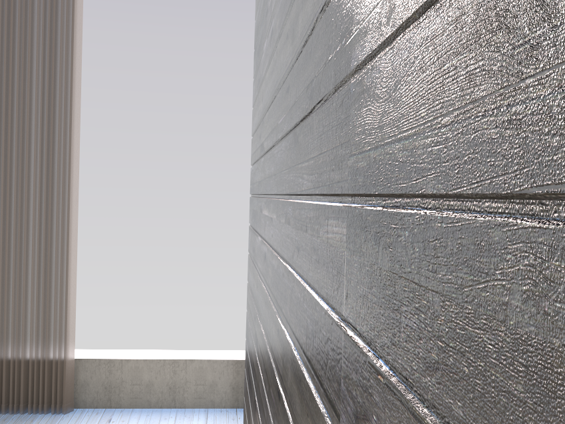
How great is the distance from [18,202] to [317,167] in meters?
2.53

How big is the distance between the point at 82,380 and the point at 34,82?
1547mm

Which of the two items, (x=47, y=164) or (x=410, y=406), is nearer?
(x=410, y=406)

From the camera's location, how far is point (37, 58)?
2.90 meters

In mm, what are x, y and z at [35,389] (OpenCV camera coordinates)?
(-1244, 895, 2954)

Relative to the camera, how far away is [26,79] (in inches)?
115

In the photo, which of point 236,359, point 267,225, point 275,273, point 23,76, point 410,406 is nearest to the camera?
point 410,406

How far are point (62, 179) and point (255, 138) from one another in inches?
48.0

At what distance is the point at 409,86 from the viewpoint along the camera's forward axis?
0.42 metres

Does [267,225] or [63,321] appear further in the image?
[63,321]

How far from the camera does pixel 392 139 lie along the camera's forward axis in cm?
45

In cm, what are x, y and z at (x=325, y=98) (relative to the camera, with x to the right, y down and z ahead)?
(6, -15, 77)

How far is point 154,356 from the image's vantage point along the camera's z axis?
124 inches

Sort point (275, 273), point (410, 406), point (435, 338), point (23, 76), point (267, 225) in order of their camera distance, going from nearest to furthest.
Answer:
point (435, 338) < point (410, 406) < point (275, 273) < point (267, 225) < point (23, 76)

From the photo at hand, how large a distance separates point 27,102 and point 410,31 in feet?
9.38

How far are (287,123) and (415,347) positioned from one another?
84 cm

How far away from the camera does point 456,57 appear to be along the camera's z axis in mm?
335

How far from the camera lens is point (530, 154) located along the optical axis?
10.0 inches

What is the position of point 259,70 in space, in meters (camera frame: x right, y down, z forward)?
(-0.09, -0.52, 2.16)

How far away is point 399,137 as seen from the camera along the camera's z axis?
1.43 feet

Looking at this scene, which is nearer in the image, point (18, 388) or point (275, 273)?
point (275, 273)

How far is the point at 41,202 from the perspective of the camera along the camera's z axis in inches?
116

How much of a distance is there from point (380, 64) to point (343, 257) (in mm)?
215
